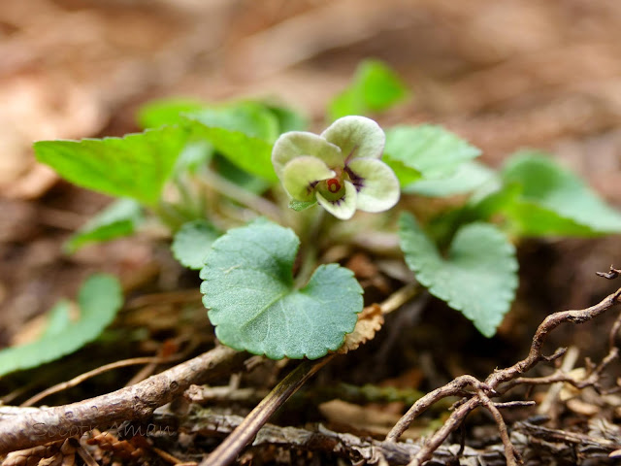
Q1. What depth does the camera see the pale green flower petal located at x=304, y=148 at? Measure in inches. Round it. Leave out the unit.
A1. 4

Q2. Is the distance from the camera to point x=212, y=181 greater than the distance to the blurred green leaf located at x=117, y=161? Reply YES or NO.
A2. YES

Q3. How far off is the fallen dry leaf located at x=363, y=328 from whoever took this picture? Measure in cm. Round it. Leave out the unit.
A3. 11

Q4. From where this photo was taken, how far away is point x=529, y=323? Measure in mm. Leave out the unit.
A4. 144

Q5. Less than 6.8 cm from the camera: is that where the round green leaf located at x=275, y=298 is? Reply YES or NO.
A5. NO

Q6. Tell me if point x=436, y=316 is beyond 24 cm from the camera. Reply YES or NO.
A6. NO

